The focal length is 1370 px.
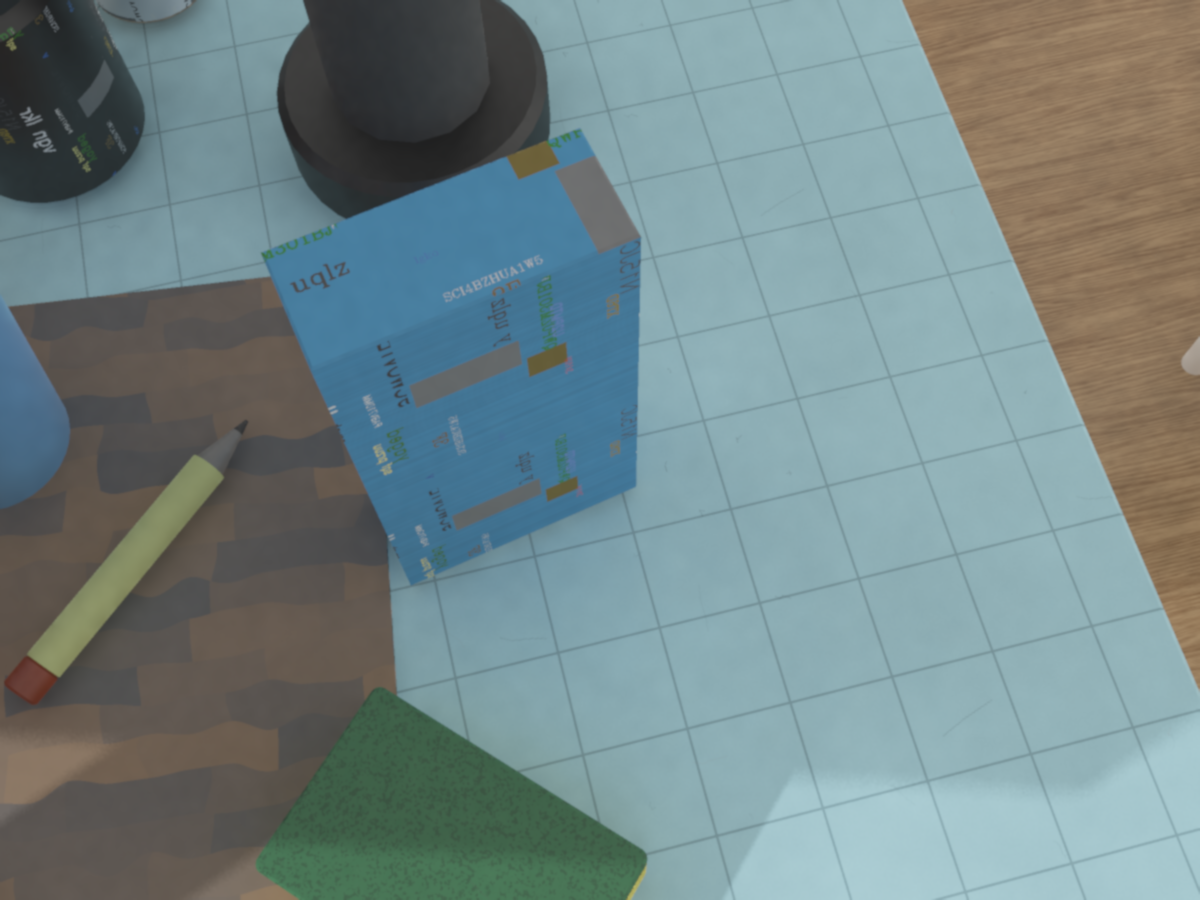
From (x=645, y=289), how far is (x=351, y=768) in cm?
22.0

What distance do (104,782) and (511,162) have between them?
0.263 metres

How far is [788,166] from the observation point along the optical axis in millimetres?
567

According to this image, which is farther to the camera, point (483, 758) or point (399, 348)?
point (483, 758)

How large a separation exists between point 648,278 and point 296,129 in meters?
0.150

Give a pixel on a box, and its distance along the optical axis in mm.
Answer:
(478, 349), 364 mm

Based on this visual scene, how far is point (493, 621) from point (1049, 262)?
129.4 cm

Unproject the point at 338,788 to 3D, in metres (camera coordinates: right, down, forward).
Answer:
(-0.083, 0.107, 0.434)

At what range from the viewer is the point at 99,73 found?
52.7 cm

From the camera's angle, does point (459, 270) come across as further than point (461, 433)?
No

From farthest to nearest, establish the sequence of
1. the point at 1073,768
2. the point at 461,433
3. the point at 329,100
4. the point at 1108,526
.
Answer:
the point at 329,100, the point at 1108,526, the point at 1073,768, the point at 461,433

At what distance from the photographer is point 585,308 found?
37.1 cm

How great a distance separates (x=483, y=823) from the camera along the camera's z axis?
42.9cm

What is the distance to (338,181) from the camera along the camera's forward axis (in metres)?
0.530

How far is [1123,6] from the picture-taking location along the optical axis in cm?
176.8

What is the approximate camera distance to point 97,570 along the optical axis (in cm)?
48.7

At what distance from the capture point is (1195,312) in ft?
5.210

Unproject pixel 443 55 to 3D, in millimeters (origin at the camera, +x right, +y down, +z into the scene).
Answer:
(-57, -143, 496)
